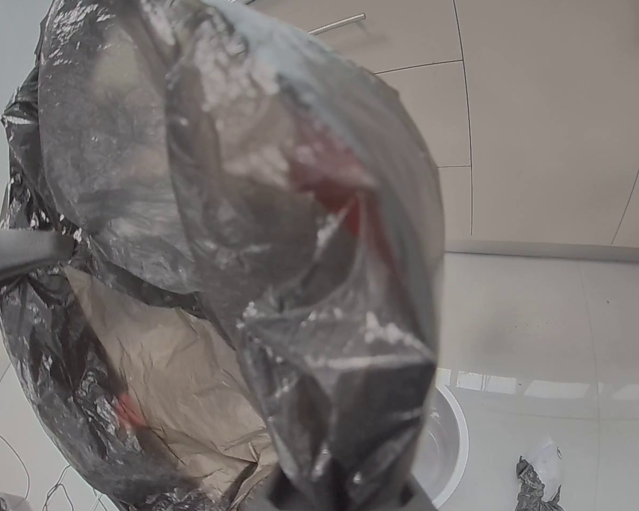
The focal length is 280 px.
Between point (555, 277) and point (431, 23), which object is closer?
point (431, 23)

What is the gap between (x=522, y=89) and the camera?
37.3 centimetres

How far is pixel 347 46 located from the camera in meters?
0.450

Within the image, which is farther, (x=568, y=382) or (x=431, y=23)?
(x=568, y=382)

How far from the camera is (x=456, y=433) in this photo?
310 millimetres

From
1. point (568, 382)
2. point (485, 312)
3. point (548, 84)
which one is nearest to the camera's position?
point (548, 84)

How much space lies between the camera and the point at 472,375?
545 mm

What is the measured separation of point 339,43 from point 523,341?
76.4 centimetres

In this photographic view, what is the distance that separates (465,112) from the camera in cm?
45.4

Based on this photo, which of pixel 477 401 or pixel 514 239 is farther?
pixel 514 239

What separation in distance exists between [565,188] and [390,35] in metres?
0.474

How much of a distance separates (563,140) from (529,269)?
0.395m

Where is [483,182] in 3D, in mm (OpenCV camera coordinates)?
(361, -163, 542)

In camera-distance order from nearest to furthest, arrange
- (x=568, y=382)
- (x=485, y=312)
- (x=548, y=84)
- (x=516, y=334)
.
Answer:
(x=548, y=84) < (x=568, y=382) < (x=516, y=334) < (x=485, y=312)

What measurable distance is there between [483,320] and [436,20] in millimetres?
661

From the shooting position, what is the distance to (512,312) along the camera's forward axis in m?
0.603

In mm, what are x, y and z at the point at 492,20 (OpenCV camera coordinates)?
(274, -384, 314)

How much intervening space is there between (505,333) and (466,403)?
20.1 cm

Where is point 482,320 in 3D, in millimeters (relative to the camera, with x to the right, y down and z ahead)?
(413, 165, 624)

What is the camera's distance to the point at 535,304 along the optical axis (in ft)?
1.928

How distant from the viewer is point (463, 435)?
287 mm

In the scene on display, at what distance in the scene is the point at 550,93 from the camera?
35.0 cm

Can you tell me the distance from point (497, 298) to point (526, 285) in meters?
0.096
